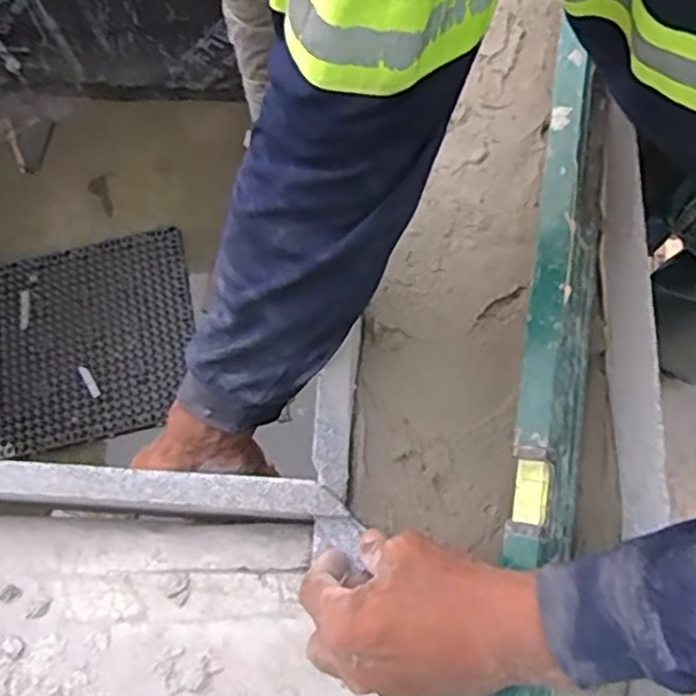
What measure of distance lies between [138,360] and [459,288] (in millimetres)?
1335

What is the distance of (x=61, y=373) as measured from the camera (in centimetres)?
168.1

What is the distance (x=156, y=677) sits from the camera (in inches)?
18.15

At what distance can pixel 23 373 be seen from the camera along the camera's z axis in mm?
1690

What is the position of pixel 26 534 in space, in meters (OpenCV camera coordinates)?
(-0.219, 0.127, 0.495)

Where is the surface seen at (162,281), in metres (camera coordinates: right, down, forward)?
(-0.458, -0.166, 1.754)

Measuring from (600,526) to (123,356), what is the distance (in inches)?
56.73

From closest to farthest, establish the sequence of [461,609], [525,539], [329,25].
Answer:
[329,25] < [461,609] < [525,539]

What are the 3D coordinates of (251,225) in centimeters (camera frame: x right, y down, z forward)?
(-5.2, -6.7, 38.5)

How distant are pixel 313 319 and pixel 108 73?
169.9 cm

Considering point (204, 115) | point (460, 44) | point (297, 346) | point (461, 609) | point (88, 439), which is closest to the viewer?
point (460, 44)

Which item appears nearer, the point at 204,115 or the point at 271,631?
the point at 271,631

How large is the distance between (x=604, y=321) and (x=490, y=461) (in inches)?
4.89

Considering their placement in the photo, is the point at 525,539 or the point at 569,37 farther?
the point at 569,37

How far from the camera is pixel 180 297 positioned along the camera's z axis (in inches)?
68.73

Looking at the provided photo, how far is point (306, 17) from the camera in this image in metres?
0.273

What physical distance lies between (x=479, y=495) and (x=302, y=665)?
154 mm

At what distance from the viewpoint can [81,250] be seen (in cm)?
179.7

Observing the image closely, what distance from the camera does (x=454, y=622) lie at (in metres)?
0.330

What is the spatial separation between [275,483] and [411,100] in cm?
23.6

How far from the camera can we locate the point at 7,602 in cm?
48.1

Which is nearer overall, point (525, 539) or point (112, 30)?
point (525, 539)

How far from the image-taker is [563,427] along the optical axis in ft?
1.358
